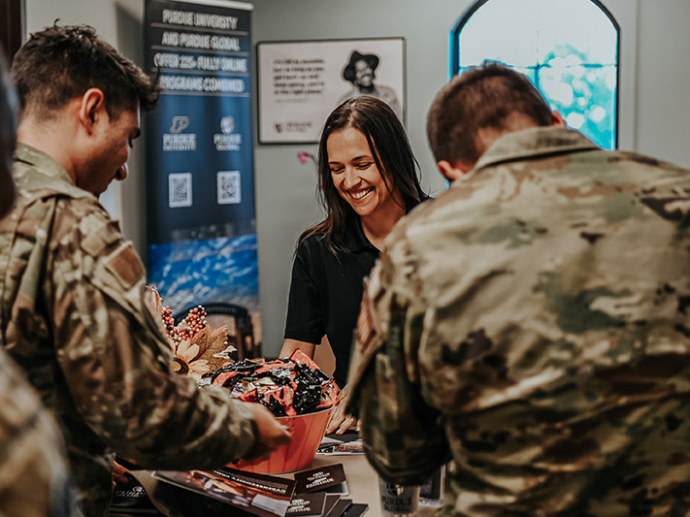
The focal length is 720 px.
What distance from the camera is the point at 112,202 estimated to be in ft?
14.4

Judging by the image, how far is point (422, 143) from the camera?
542cm

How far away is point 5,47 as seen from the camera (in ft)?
12.0

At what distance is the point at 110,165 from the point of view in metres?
1.22

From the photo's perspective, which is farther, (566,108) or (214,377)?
(566,108)

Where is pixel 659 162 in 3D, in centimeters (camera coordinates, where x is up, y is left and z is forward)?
(13, -44, 101)

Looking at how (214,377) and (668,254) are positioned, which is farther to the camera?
(214,377)

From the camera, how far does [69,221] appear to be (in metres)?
1.03

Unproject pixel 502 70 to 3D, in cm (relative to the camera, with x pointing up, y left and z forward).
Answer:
(30, -25, 113)

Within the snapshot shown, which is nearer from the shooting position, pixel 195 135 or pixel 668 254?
pixel 668 254

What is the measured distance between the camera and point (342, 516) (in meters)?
1.32

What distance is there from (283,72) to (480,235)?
15.6 feet

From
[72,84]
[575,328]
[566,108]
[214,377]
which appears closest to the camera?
[575,328]

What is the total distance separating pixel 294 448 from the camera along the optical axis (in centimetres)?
152

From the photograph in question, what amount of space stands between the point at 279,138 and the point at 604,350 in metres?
4.77

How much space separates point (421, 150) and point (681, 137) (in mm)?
1841

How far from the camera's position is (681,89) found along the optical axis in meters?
5.14

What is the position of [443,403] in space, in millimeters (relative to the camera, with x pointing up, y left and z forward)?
(-191, -131, 958)

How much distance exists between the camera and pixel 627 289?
0.91 m

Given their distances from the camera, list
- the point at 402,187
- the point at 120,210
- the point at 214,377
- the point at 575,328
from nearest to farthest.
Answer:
1. the point at 575,328
2. the point at 214,377
3. the point at 402,187
4. the point at 120,210

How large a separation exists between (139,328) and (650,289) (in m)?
0.70

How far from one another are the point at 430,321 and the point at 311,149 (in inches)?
183

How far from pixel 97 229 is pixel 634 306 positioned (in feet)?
2.42
